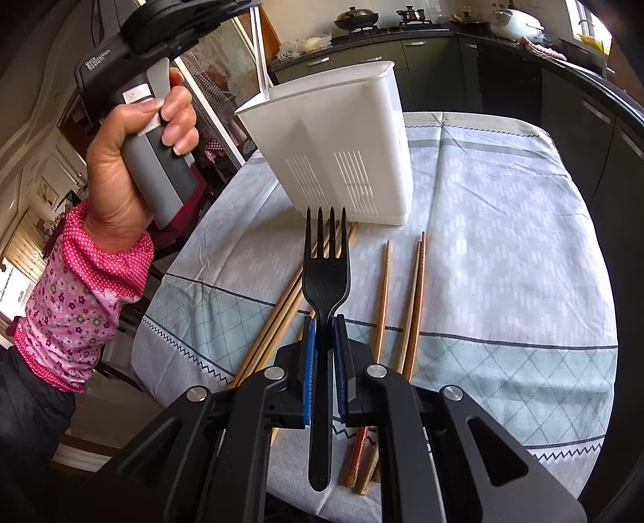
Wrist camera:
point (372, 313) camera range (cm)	20.9
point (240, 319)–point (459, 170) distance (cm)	32.0
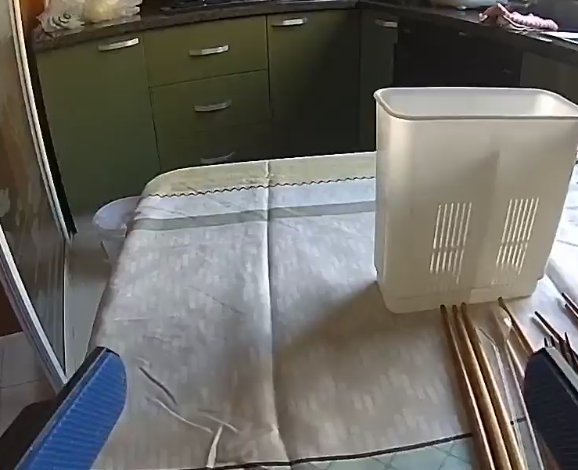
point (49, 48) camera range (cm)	144.7
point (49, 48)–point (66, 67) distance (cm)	9.5
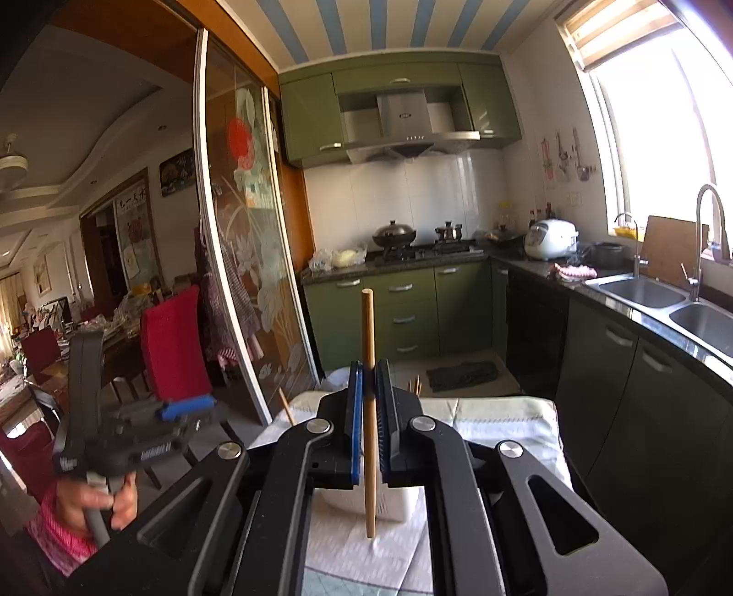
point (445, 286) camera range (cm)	180.7
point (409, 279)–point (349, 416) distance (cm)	176.2
